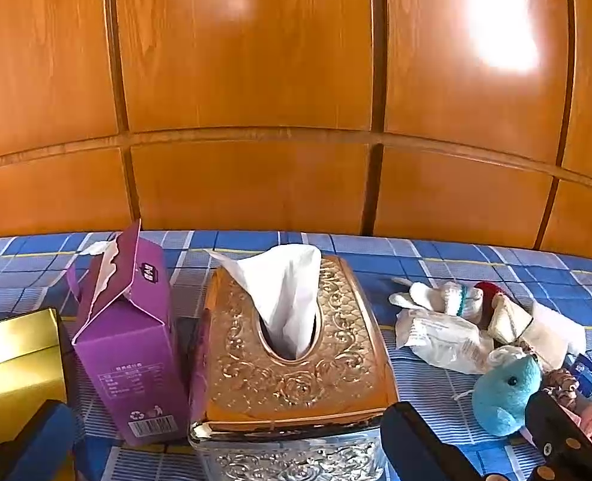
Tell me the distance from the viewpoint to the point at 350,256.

About 52.7cm

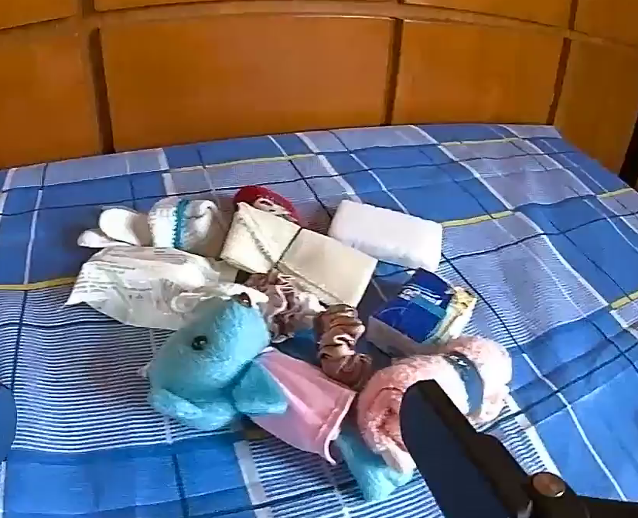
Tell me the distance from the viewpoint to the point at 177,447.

About 23.8cm

